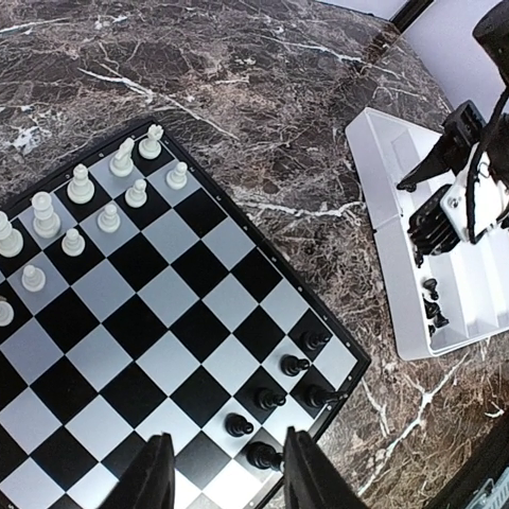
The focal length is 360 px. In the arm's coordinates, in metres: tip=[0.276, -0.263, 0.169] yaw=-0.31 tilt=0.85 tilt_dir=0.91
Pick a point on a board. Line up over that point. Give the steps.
Board: at (153, 333)
Going straight down, the gripper lands at: (148, 415)
Error right in the image: about 0.003 m
Error up in the image: about 0.054 m
Image right, in the arm's axes = (cos(yaw), sin(yaw)) = (cos(-0.31), sin(-0.31)) = (0.952, -0.305)
Image up, in the arm's axes = (-sin(yaw), cos(yaw)) = (0.305, 0.952)
Move = error right * image right + error up * image up = 0.003 * (0.952, -0.305) + 0.054 * (0.305, 0.952) = (0.019, 0.050) m
New position = tip + move = (0.276, -0.263) + (0.019, 0.050) = (0.295, -0.213) m
Length of the move = sqrt(0.019^2 + 0.050^2) = 0.053 m
Lined up before the move (within 0.02 m)? 0.053 >= 0.02, so no
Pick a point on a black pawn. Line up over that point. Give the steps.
Black pawn: at (292, 365)
Going straight down, the gripper lands at: (148, 415)
Error right in the image: about 0.102 m
Error up in the image: about 0.034 m
Image right, in the arm's axes = (cos(yaw), sin(yaw)) = (cos(-0.31), sin(-0.31)) = (0.952, -0.305)
Image up, in the arm's axes = (-sin(yaw), cos(yaw)) = (0.305, 0.952)
Move = error right * image right + error up * image up = 0.102 * (0.952, -0.305) + 0.034 * (0.305, 0.952) = (0.107, 0.001) m
New position = tip + move = (0.276, -0.263) + (0.107, 0.001) = (0.383, -0.262) m
Length of the move = sqrt(0.107^2 + 0.001^2) = 0.107 m
Lined up before the move (within 0.02 m)? 0.107 >= 0.02, so no
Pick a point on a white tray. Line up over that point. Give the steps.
White tray: at (483, 301)
Going straight down, the gripper lands at: (148, 415)
Error right in the image: about 0.386 m
Error up in the image: about 0.092 m
Image right, in the arm's axes = (cos(yaw), sin(yaw)) = (cos(-0.31), sin(-0.31)) = (0.952, -0.305)
Image up, in the arm's axes = (-sin(yaw), cos(yaw)) = (0.305, 0.952)
Move = error right * image right + error up * image up = 0.386 * (0.952, -0.305) + 0.092 * (0.305, 0.952) = (0.396, -0.030) m
New position = tip + move = (0.276, -0.263) + (0.396, -0.030) = (0.672, -0.293) m
Length of the move = sqrt(0.396^2 + (-0.030)^2) = 0.397 m
Lined up before the move (within 0.02 m)? 0.397 >= 0.02, so no
